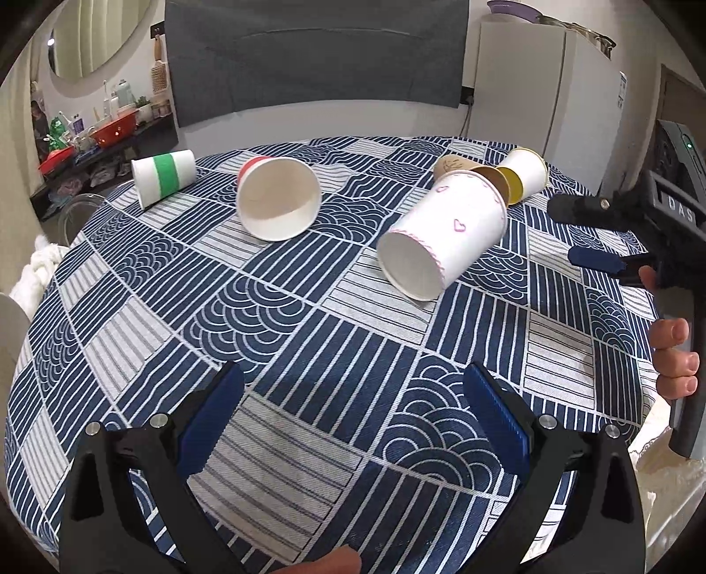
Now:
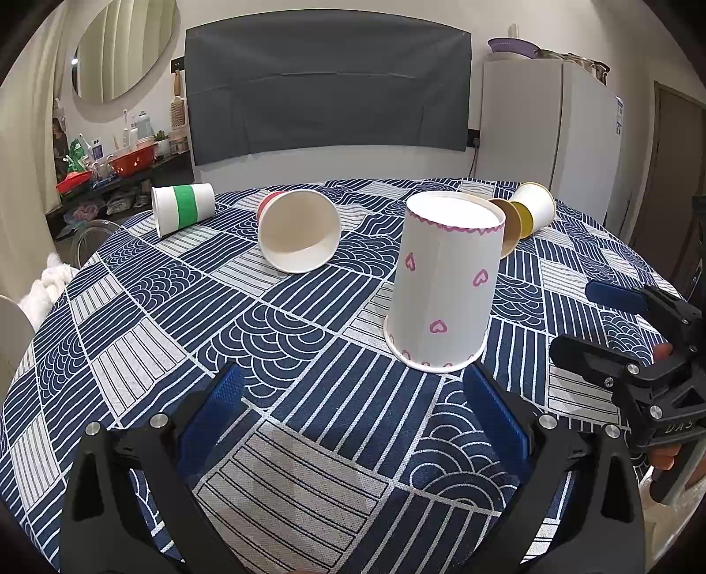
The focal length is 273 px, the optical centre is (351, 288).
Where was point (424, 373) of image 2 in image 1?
[401, 346]
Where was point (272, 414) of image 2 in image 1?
[255, 389]
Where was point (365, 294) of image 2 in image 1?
[345, 262]
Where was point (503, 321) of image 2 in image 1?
[485, 293]
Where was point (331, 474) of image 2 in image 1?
[310, 447]
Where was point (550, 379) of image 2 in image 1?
[528, 357]
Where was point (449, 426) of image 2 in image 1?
[423, 402]
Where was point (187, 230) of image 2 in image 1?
[169, 199]
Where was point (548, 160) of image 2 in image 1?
[544, 124]
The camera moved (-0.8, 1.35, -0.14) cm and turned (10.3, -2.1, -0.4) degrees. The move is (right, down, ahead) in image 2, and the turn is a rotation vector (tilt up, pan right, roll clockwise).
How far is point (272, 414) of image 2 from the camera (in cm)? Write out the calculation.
Same point in image 1: (255, 389)
Lens distortion: too large to triangulate
Depth ~ 13.1 cm
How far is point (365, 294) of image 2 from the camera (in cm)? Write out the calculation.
Same point in image 1: (345, 262)
Lens distortion: small
With the camera's turn undone = (345, 262) rotated by (-10.3, 2.1, 0.4) degrees = (355, 311)
Shift in y = 311 - 294 = 17 px
Pixels from centre = 311 - 288 = 23 px
Depth = (focal length * move down - pixels from centre * move ahead) / shift = (273 * 1.35 - 23 * (-0.14)) / 17 = (368.55 - (-3.22)) / 17 = 371.77 / 17 = 21.9 cm
